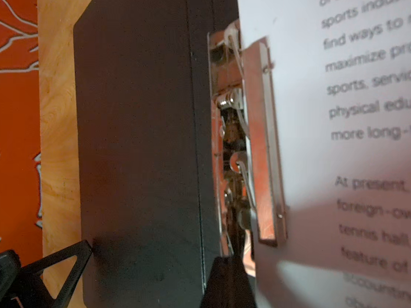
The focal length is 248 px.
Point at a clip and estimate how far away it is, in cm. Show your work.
Location: (261, 143)
Edges: (234, 22), (251, 217)
Apparent size = √((251 - 234)² + (217 - 22)²) = 196 px
True size ≈ 7.6 cm
Depth = focal length × true size / apparent size = 248 × 7.6 / 196 = 9.6 cm
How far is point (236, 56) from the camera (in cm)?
10.4
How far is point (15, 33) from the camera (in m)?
0.565
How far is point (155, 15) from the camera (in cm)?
16.1
